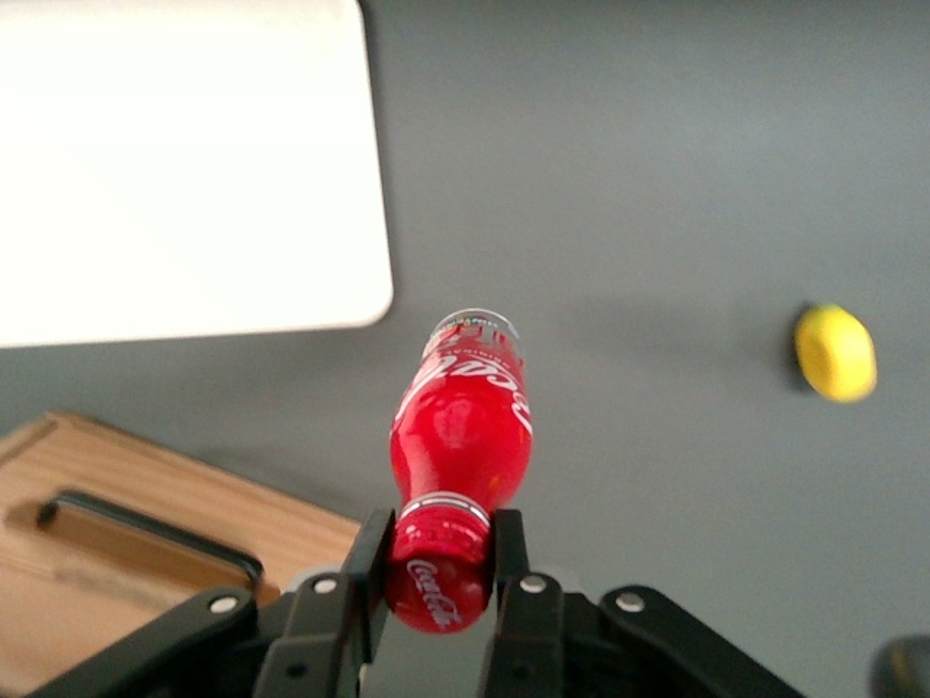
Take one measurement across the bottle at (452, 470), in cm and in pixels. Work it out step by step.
Actual span ≈ 4.4 cm
Edges: (392, 468), (523, 473)
Span in pixels = √((523 - 392)² + (473 - 468)²) = 131 px
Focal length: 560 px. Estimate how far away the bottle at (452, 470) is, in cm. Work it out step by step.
Distance = focal length · actual span / span in pixels = 560 · 4.4 / 131 = 18.8 cm
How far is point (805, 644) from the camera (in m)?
0.64
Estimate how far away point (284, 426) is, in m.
0.53
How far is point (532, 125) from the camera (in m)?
0.44
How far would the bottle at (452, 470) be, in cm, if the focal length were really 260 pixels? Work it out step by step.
Distance = focal length · actual span / span in pixels = 260 · 4.4 / 131 = 8.7 cm
